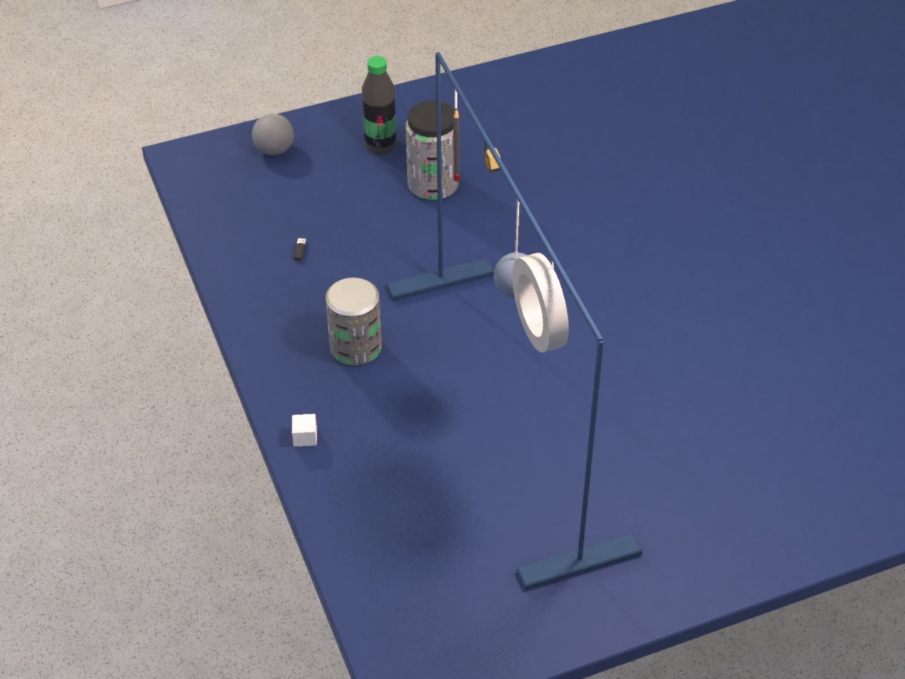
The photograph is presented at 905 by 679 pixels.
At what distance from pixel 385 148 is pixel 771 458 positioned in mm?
826

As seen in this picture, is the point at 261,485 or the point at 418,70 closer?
the point at 261,485

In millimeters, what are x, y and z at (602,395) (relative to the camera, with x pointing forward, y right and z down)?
(2192, 210, 78)

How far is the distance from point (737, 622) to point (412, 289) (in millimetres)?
691

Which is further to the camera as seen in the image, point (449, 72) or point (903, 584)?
point (903, 584)

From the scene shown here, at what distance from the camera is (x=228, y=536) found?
3051mm

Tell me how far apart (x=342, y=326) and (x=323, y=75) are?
1.982 meters

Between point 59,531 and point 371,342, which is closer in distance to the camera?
point 371,342

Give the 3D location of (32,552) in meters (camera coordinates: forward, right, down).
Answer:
(3.027, -0.810, 0.410)

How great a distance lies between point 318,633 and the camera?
2.902m

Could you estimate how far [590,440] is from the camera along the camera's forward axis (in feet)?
5.949

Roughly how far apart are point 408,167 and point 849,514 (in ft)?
2.832

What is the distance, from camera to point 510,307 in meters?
2.309

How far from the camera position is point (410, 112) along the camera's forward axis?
239.0 centimetres

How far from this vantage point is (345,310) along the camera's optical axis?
2153mm

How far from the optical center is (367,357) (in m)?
2.222

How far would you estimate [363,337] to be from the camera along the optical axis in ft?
7.178
